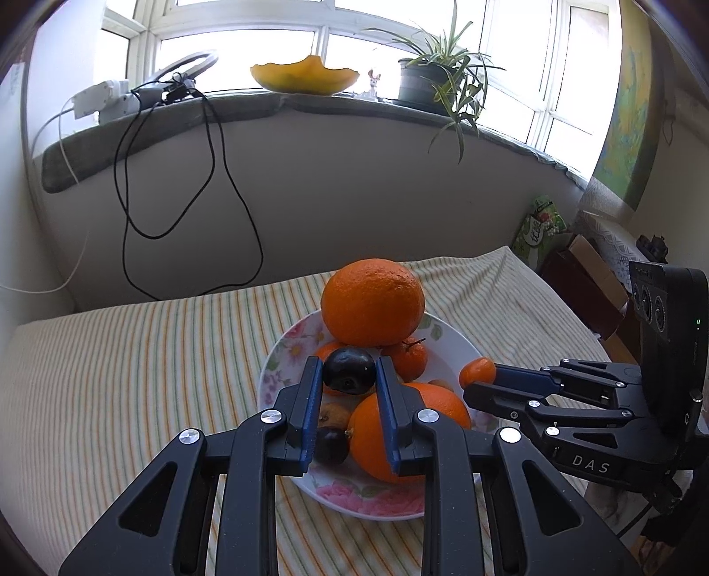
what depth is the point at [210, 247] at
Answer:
approximately 41.6 cm
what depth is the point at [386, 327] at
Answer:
approximately 17.0 cm
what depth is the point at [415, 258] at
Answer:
approximately 63.2 cm
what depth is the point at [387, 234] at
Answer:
approximately 55.1 cm
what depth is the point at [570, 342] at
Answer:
approximately 27.1 cm
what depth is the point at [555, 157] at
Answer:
approximately 139.4 cm
